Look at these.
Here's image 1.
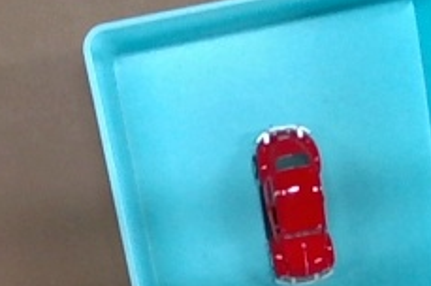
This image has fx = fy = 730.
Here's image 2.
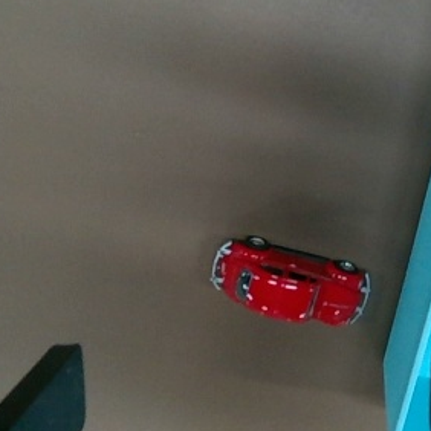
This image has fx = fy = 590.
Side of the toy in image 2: right.
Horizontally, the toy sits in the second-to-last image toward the right.
